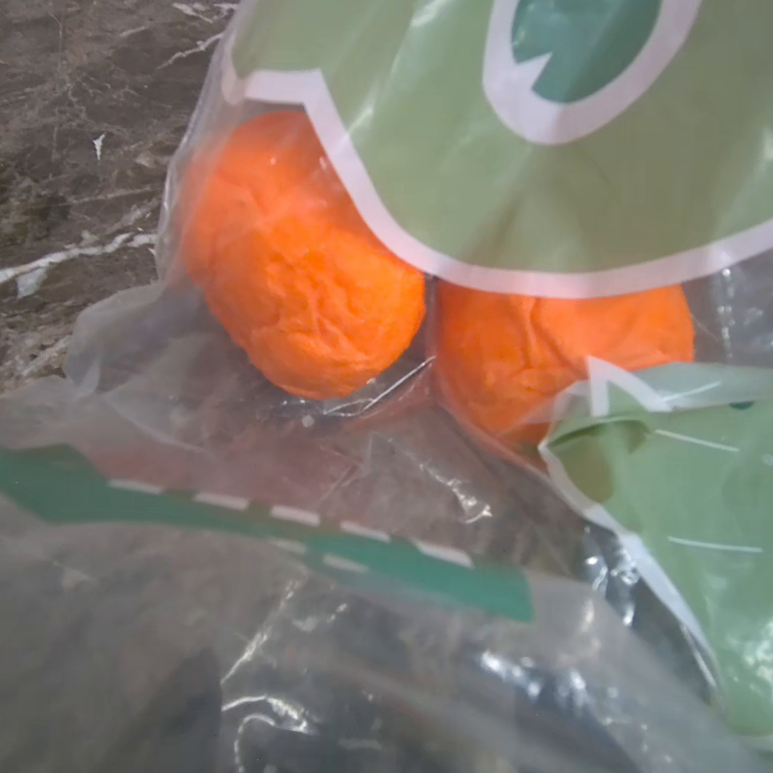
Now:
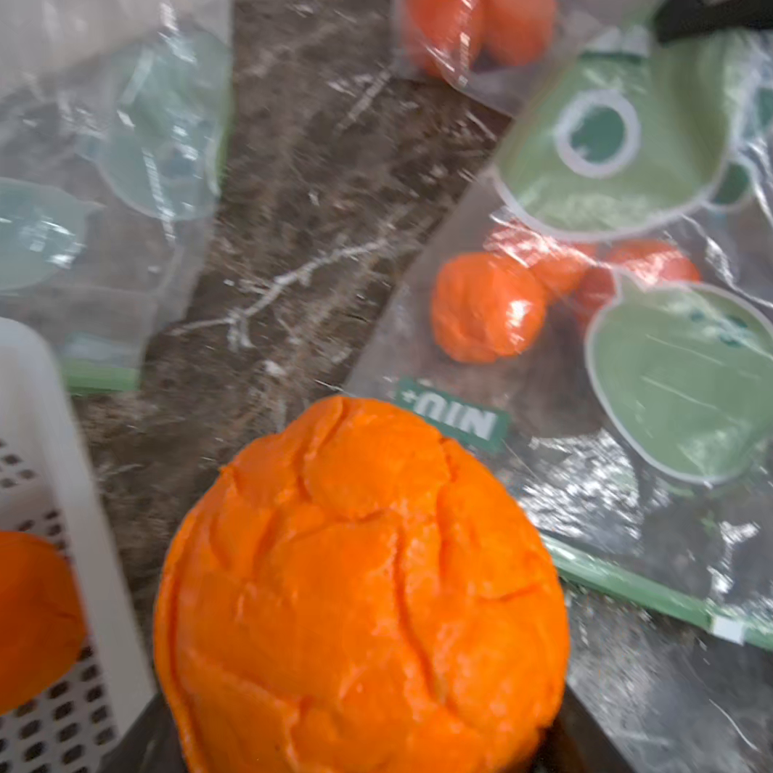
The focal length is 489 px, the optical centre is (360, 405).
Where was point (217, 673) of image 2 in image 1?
moved
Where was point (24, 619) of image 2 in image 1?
out of view
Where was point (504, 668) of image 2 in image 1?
moved
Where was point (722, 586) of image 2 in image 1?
out of view
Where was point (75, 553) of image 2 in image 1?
out of view
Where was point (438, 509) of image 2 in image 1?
moved
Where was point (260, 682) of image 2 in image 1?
moved
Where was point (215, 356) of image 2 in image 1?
out of view
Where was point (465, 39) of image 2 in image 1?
out of view
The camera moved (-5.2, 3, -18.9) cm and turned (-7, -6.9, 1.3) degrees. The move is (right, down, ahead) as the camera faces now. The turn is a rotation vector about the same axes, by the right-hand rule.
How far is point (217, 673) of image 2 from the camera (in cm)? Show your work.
Match in image 1: it moved, so can't triangulate
Estimated depth: about 6.8 cm
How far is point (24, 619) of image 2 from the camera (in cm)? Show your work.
Match in image 1: out of view, so can't triangulate
Estimated depth: about 19.7 cm
